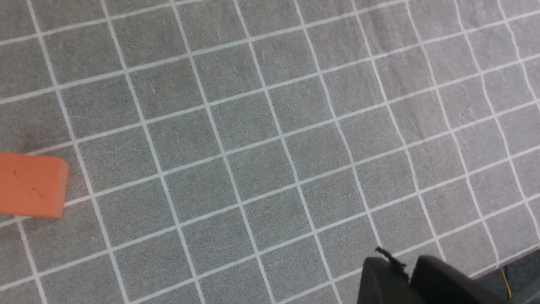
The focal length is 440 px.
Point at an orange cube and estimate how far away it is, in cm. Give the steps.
Position in the image: (29, 185)
Edge pixels: (27, 215), (33, 155)
Span in the image = √((33 - 27)² + (215 - 155)²) = 60 px
Physical span ≈ 3.6 cm
Depth = focal length · physical span / span in the image = 440 · 3.6 / 60 = 26.4 cm
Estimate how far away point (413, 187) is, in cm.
37.0
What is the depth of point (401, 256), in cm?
36.0
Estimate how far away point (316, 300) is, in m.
0.337
